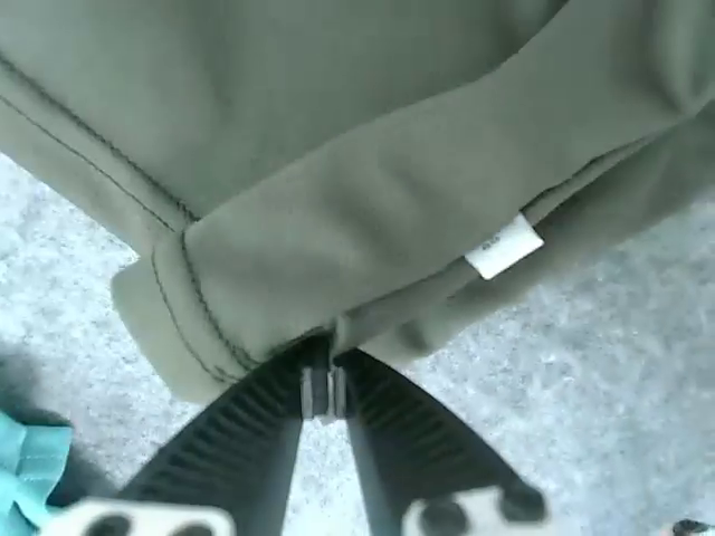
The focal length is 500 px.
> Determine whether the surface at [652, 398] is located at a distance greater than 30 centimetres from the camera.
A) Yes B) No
B
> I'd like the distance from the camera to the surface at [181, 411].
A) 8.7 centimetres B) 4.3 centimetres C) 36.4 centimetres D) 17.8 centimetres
D
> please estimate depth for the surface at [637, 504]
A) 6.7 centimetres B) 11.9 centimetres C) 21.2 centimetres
C
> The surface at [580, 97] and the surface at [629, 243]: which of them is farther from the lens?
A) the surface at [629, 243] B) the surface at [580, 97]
A
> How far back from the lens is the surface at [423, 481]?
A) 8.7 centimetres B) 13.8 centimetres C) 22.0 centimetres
A
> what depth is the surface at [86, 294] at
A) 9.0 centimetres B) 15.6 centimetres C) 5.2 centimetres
B
